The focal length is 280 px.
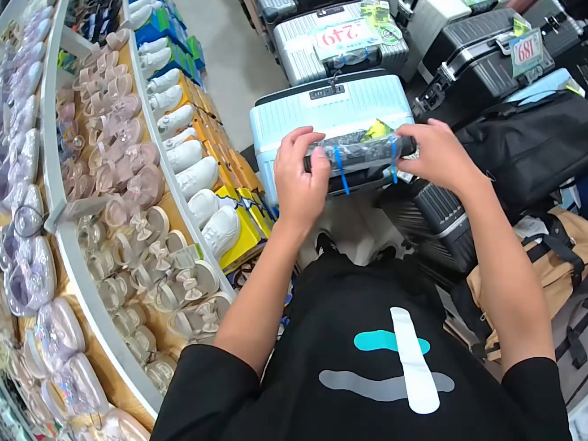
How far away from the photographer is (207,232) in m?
0.766

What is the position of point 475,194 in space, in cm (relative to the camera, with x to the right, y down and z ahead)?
(23.3, -3.5, 30.0)

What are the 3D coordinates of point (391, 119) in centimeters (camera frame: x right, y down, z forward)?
(24.7, -26.9, 65.9)

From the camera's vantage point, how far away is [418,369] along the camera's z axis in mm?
255

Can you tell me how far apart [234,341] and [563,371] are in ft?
2.618

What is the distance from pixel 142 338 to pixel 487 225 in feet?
2.622

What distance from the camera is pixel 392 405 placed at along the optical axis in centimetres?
21.1

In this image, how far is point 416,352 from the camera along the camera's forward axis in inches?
11.27

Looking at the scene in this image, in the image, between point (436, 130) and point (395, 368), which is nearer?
point (395, 368)

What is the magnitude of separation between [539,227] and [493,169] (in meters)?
0.256

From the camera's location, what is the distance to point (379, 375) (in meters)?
0.253

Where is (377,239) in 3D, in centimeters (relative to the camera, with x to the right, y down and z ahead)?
(42.1, 9.9, 134.6)

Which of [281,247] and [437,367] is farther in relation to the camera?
[281,247]

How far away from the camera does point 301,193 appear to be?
1.225 ft

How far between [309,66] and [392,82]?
0.837 feet

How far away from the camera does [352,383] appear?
0.237 m

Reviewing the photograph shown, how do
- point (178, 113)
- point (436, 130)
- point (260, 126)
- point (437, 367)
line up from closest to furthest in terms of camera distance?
point (437, 367) < point (436, 130) < point (260, 126) < point (178, 113)

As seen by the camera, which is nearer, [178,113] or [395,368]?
[395,368]

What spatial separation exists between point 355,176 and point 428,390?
60.0cm

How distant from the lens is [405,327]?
34.1cm

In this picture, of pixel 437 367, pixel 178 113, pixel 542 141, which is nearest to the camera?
pixel 437 367

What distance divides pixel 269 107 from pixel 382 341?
647 millimetres

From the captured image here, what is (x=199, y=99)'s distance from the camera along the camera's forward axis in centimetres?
115.5
